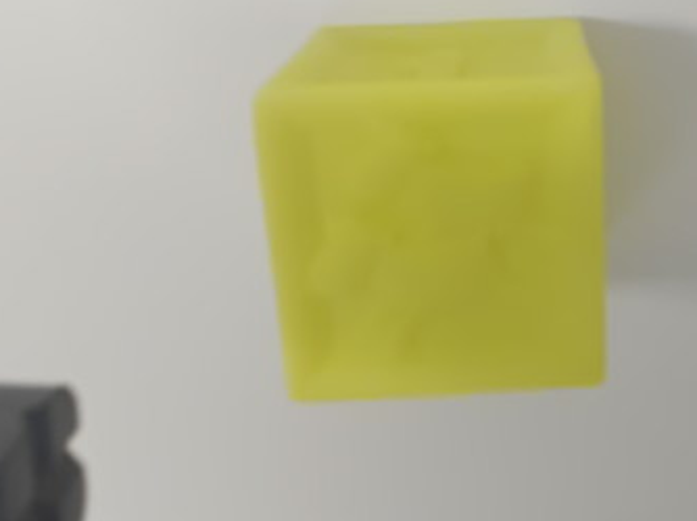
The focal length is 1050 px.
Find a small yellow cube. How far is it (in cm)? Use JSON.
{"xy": [430, 155], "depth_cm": 16.3}
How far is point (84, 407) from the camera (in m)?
0.239
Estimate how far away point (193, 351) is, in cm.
23.5
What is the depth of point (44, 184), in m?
0.226
